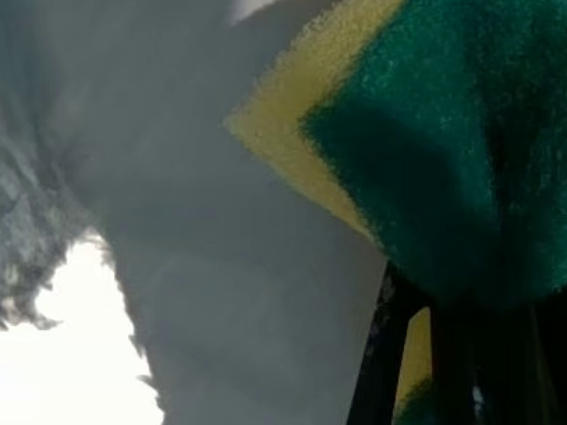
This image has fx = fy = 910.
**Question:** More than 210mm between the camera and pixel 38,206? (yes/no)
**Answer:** yes

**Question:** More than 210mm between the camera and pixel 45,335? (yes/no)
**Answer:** yes

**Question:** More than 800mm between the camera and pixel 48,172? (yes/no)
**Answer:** no

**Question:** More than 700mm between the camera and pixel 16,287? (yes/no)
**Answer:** no

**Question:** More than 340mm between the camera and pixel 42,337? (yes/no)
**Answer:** yes

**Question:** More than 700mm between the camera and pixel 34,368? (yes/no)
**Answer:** no

